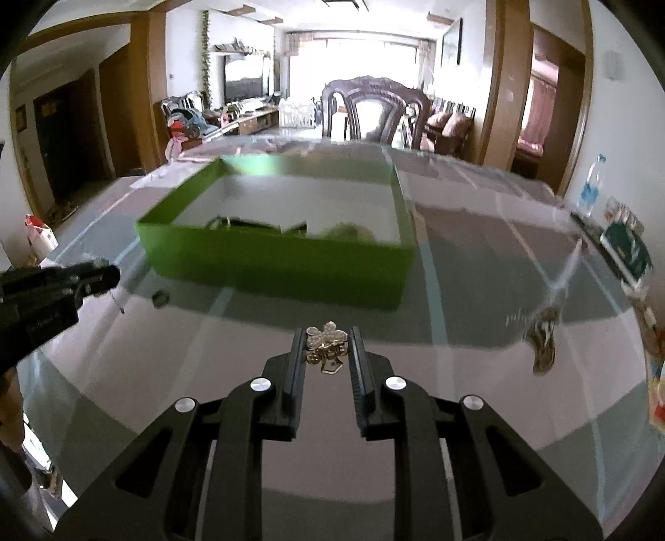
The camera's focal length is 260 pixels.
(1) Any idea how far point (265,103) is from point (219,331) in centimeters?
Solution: 540.6
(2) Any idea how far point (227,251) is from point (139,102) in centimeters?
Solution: 349.3
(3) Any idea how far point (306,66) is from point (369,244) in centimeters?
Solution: 614.0
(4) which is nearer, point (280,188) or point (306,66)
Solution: point (280,188)
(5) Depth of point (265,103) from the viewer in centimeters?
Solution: 424.1
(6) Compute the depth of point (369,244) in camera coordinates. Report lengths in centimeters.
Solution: 19.0
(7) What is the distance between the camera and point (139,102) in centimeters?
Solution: 196.1
